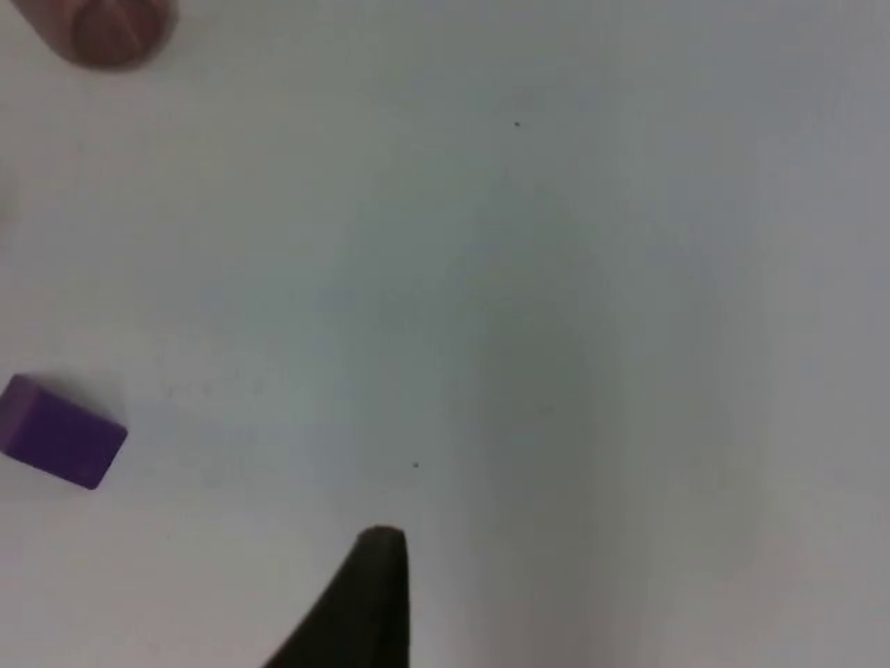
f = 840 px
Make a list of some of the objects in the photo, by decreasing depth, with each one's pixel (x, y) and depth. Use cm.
reddish brown cup: [96, 34], 38.4 cm
purple block: [39, 427], 34.3 cm

